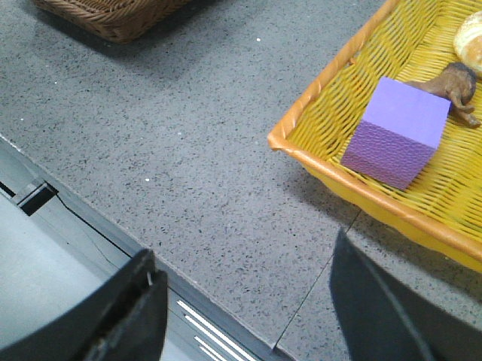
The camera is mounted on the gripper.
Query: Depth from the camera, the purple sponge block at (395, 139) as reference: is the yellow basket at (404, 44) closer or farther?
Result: Farther
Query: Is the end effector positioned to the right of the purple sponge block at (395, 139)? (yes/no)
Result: No
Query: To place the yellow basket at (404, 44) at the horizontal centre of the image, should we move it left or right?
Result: Left
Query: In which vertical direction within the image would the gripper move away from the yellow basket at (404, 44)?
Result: Down
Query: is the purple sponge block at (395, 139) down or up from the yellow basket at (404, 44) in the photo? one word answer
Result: Down
